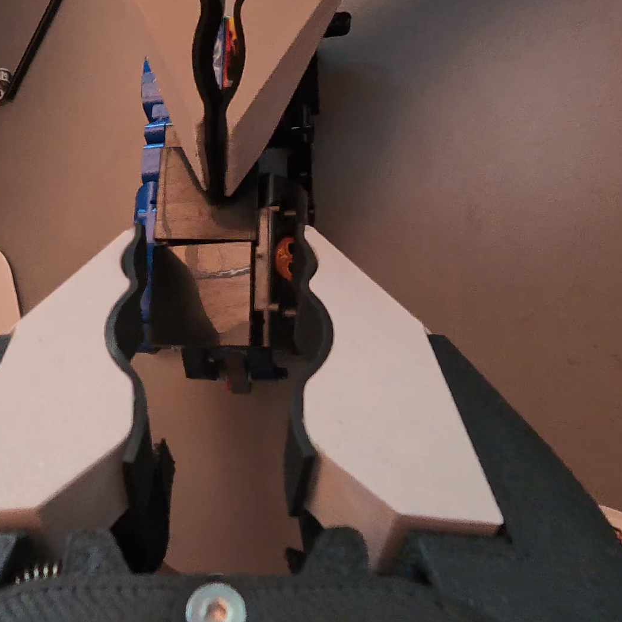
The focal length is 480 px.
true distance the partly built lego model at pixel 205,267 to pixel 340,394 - 8 centimetres
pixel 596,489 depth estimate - 22 centimetres
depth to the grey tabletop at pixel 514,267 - 23 centimetres
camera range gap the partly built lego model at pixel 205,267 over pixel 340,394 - 6 centimetres
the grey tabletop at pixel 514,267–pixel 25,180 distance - 25 centimetres
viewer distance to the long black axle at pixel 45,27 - 25 centimetres
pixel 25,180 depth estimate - 24 centimetres
